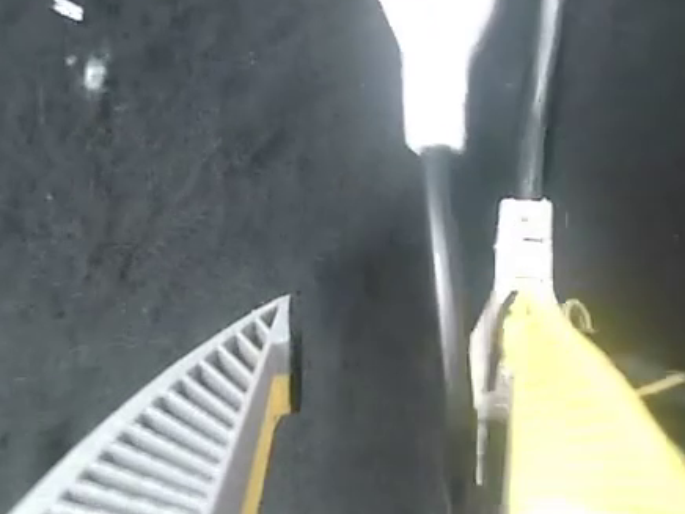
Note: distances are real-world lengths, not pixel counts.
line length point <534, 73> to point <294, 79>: 0.042 meters.
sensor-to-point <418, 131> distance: 0.123 meters.
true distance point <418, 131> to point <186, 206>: 0.047 meters.
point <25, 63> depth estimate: 0.142 meters.
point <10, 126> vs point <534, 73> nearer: Point <534, 73>.
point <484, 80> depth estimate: 0.123 meters.
